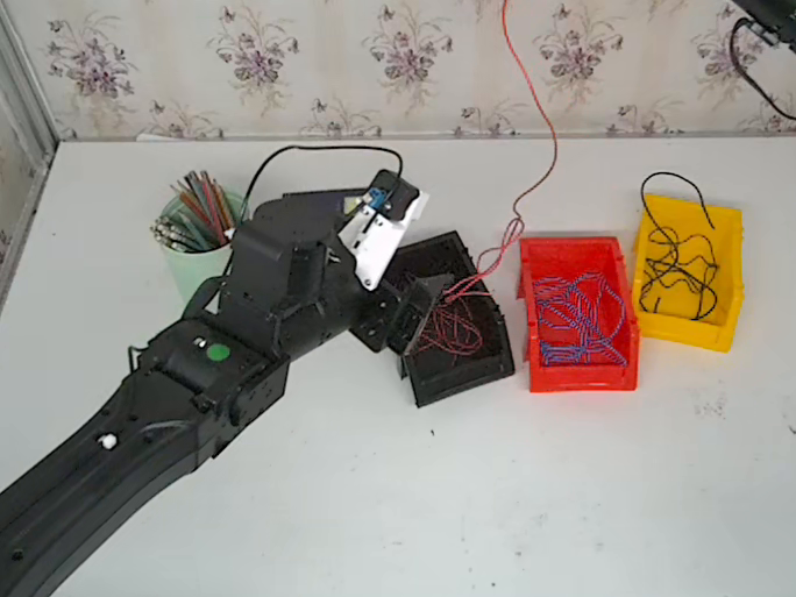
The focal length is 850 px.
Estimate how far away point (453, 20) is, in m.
1.135
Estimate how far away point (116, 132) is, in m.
1.255
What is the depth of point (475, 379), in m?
0.947
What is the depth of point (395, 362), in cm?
97.5
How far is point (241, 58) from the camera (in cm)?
117.1
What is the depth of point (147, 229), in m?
0.913
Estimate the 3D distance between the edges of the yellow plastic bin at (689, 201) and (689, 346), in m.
0.181
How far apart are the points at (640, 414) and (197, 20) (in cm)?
74.9
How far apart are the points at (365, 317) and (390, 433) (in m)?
0.295
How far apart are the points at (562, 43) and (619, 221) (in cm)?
26.0
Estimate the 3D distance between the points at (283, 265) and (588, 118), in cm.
77.0
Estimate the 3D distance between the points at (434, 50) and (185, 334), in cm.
69.3
